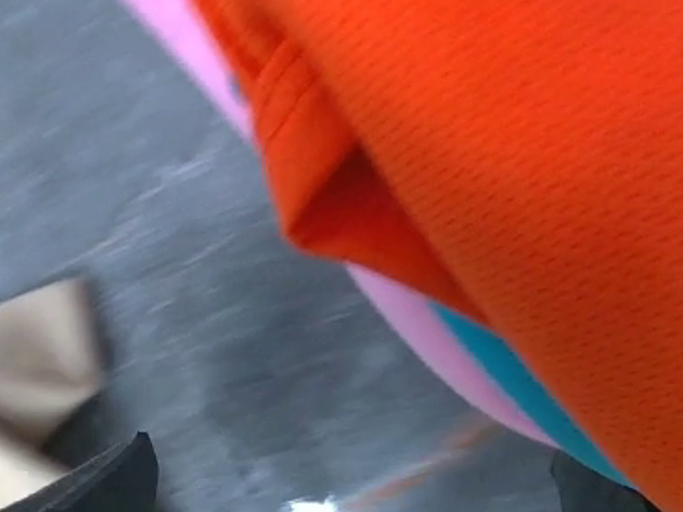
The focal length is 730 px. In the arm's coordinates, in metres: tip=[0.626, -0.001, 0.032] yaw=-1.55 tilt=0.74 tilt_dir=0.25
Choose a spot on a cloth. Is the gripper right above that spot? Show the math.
Cloth: at (648, 138)
Spot straight below the gripper: (368, 439)
Gap right in the image: about 0.044 m
Gap up in the image: about 0.052 m
Image right, in the arm's axes = (cos(yaw), sin(yaw)) = (cos(-1.55), sin(-1.55)) = (0.021, -1.000)
Image up, in the arm's axes = (-sin(yaw), cos(yaw)) = (1.000, 0.021)
Move = gap right * image right + gap up * image up = 0.044 * (0.021, -1.000) + 0.052 * (1.000, 0.021) = (0.053, -0.043) m
Goal = tip + move = (0.626, -0.001) + (0.053, -0.043) = (0.679, -0.044) m
Length of the move = sqrt(0.053^2 + (-0.043)^2) = 0.068 m
Lined up (within 0.02 m)? 0.068 >= 0.02, so no
